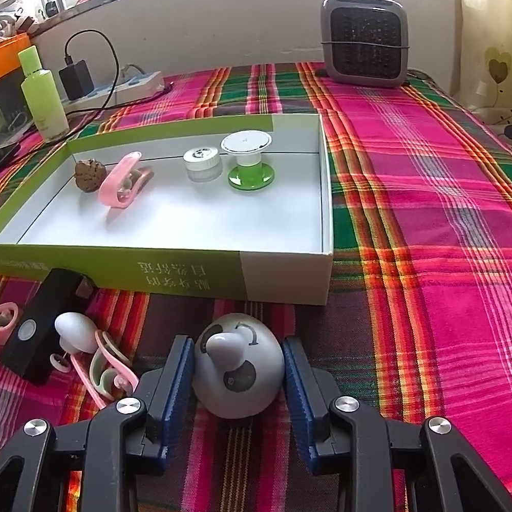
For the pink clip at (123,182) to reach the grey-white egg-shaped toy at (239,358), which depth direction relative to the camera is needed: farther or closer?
Closer
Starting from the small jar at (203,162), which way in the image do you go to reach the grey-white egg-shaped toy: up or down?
Down
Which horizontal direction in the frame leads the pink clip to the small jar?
Right
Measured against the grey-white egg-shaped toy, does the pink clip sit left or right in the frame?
Left
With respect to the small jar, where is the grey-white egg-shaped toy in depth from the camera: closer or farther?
Closer
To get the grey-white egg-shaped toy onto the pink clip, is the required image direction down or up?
Up
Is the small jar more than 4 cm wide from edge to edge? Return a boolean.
False
